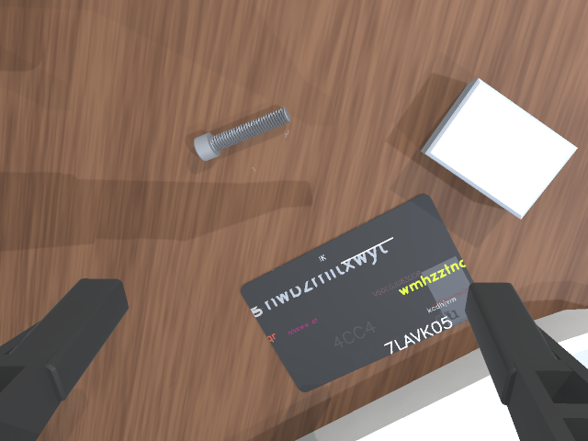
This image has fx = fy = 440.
[request] Where does the block sit laterally compared with the fingertips? Roughly is fine.
[reply] right 6 centimetres
[request] Relative to the gripper, how far over to the left or right is point x=43, y=74? Roughly is fine.
[reply] left 10 centimetres
[request] State the lateral offset of the card with respect to the gripper tips. Roughly is fine.
[reply] right 2 centimetres
